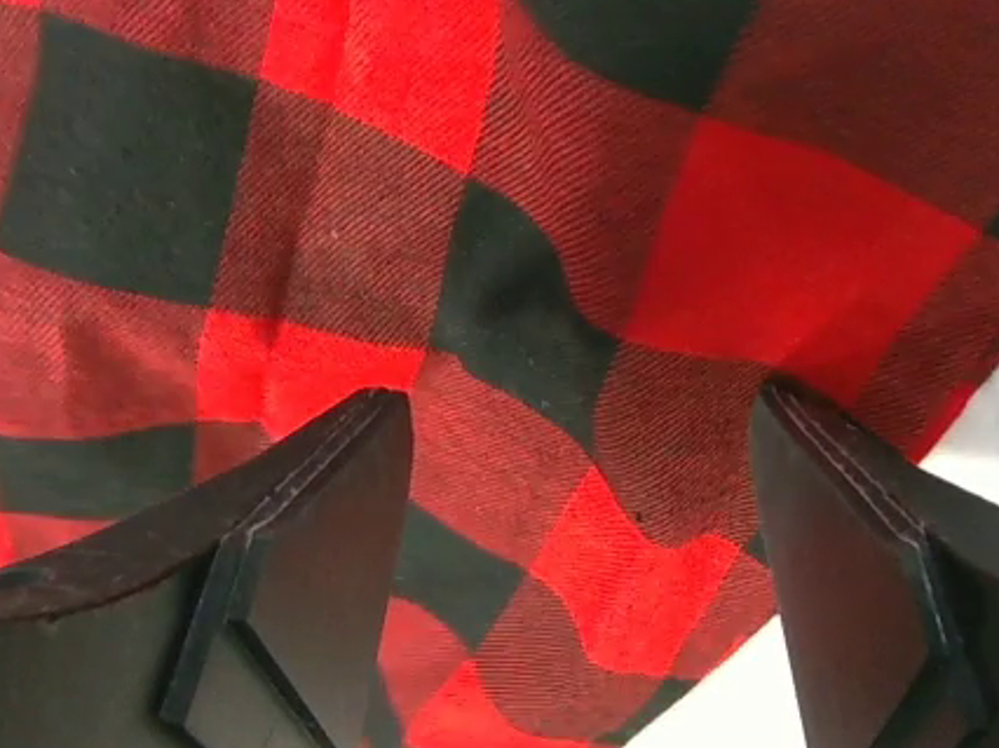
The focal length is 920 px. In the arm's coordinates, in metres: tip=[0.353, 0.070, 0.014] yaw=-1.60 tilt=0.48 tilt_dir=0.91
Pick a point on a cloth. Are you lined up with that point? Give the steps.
Cloth: at (559, 80)
Going straight down, the gripper lands at: (573, 412)
Gap right in the picture ≈ -0.004 m
Gap up in the picture ≈ 0.055 m
Picture right, in the arm's axes = (cos(yaw), sin(yaw)) = (cos(-1.60), sin(-1.60)) = (-0.029, -1.000)
Picture up, in the arm's axes = (-sin(yaw), cos(yaw)) = (1.000, -0.029)
Move = gap right · picture right + gap up · picture up = -0.004 · (-0.029, -1.000) + 0.055 · (1.000, -0.029) = (0.055, 0.002) m
New position = tip + move = (0.353, 0.070) + (0.055, 0.002) = (0.408, 0.072) m
Distance to move = √(0.055² + 0.002²) = 0.055 m
Lined up (within 0.02 m)? 0.055 ≥ 0.02, so no
